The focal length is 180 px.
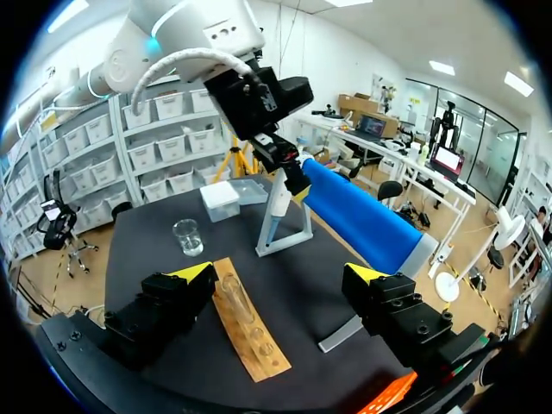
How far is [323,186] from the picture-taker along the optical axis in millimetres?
270

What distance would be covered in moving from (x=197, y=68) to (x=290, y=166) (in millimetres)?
140

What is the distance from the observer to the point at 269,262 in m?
0.438

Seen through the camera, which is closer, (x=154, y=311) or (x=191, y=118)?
(x=154, y=311)

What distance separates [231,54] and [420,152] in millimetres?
1741

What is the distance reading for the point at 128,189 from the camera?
1.459 meters

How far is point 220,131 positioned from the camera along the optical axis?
206.8cm

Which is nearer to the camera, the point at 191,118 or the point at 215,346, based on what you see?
the point at 215,346

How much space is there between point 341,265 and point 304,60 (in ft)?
9.444

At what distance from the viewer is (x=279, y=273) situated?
0.410 metres

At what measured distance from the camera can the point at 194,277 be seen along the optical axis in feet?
0.274

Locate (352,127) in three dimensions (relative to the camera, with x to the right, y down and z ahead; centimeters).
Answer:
(92.9, -94.6, 206.4)

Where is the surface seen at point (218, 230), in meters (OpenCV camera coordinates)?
(-0.184, 0.089, 0.524)

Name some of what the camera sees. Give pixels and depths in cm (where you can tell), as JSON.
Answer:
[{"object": "orange tray", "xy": [392, 396]}, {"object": "tip box", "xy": [220, 201], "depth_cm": 53.7}]

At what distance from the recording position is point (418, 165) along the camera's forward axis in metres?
1.219

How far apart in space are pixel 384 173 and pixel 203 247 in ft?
10.372

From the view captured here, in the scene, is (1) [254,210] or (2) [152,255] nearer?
(2) [152,255]

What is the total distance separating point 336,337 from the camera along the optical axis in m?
0.238
